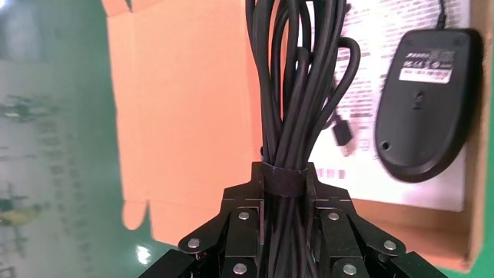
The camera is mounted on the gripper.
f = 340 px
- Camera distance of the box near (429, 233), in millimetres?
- Approx. 251 mm.
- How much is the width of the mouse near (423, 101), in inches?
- Approx. 2.4 in.
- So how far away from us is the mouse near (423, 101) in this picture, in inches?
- Approx. 9.1 in.
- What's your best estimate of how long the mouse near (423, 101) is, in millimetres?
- Approx. 107 mm.
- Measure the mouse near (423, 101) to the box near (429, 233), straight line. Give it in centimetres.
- Approx. 9.8 cm.
